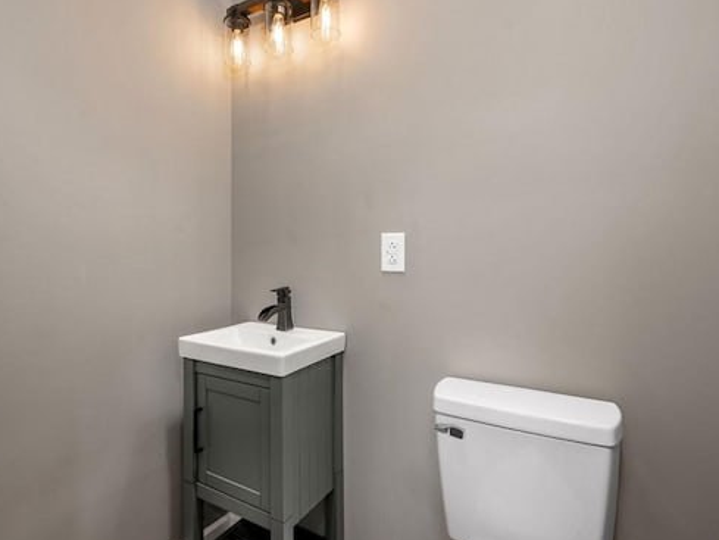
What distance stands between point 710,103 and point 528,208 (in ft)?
1.38

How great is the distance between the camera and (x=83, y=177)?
1.14 metres

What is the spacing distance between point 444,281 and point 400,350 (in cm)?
26

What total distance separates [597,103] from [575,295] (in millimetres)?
468

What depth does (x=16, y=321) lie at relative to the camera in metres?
1.02

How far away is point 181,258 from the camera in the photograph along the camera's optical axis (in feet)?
4.66

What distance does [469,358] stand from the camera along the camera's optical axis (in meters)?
1.17

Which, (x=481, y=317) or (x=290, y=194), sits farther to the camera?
(x=290, y=194)

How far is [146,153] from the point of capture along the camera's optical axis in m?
1.30

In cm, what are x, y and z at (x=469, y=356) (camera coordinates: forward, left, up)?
(117, -31, -24)

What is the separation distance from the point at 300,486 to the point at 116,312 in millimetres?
742

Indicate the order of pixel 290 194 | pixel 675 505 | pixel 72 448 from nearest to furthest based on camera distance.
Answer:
1. pixel 675 505
2. pixel 72 448
3. pixel 290 194

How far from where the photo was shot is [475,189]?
3.75 ft

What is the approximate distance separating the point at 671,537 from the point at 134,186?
1689 mm

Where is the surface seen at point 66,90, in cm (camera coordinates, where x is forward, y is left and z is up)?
(109, 79, 48)

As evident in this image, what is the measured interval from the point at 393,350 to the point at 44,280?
98 cm

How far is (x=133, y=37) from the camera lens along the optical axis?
4.06 feet

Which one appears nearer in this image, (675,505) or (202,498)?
(675,505)

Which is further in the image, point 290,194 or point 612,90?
point 290,194

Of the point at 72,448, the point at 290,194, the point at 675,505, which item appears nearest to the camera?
the point at 675,505

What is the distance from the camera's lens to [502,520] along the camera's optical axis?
986 millimetres

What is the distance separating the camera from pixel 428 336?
48.3 inches

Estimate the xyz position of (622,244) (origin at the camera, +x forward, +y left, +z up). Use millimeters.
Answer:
(983, -624, 60)
